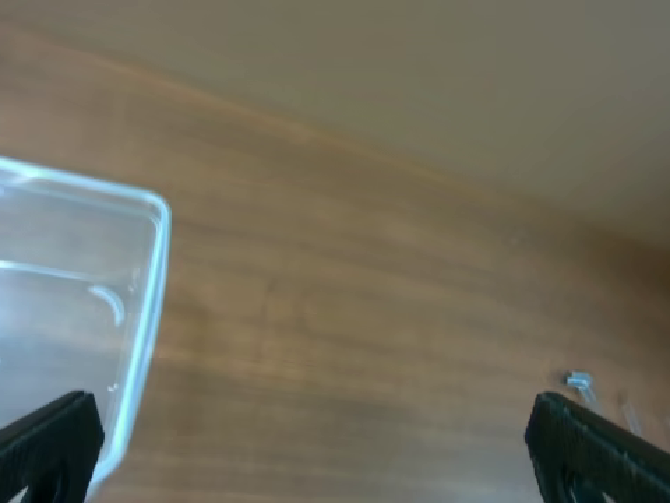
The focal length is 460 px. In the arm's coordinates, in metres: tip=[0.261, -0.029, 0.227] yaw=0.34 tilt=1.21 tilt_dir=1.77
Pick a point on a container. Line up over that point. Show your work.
Container: at (20, 246)
Where the gripper would land: below the picture
Error right in the picture: about -0.160 m
Error up in the picture: about 0.201 m
Picture right, in the arm's axes = (cos(yaw), sin(yaw)) = (cos(0.34), sin(0.34)) = (0.943, 0.333)
Picture up, in the arm's axes = (-sin(yaw), cos(yaw)) = (-0.333, 0.943)
Move = error right * picture right + error up * picture up = -0.160 * (0.943, 0.333) + 0.201 * (-0.333, 0.943) = (-0.218, 0.136) m
Target = tip + move = (0.261, -0.029) + (-0.218, 0.136) = (0.043, 0.107) m
Length of the move = sqrt((-0.218)^2 + 0.136^2) = 0.257 m
Lined up to begin with (within 0.02 m)? 0.257 >= 0.02, so no
